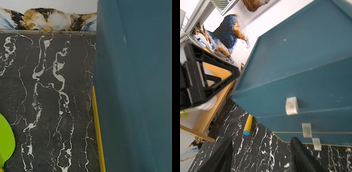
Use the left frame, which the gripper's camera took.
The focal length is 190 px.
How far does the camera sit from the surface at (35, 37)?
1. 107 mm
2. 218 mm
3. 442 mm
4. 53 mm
3.
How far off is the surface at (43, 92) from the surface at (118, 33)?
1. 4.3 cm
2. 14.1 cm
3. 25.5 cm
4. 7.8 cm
3.
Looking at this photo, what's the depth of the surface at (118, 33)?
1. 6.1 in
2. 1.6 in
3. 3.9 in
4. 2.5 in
1.
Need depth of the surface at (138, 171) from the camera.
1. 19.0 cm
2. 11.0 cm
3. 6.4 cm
2.
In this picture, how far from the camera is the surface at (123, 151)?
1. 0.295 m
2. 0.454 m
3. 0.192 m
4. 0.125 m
4.
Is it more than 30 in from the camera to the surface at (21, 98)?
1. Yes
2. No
2.
